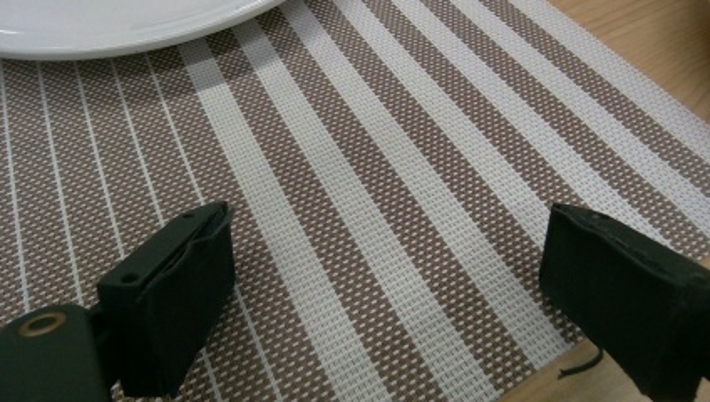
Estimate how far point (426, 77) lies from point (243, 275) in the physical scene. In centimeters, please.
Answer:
approx 9.5 cm
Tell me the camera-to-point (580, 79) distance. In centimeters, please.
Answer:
I'd estimate 13.5 cm.
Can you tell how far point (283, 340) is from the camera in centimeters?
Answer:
That's 9.2 cm.
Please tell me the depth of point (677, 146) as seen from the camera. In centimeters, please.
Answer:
Estimated at 12.0 cm.
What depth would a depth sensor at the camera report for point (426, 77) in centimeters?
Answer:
Maybe 13.5 cm.
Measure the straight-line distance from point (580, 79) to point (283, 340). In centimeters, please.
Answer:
It comes to 13.7 cm.
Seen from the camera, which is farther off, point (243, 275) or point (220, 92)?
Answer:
It would be point (220, 92).
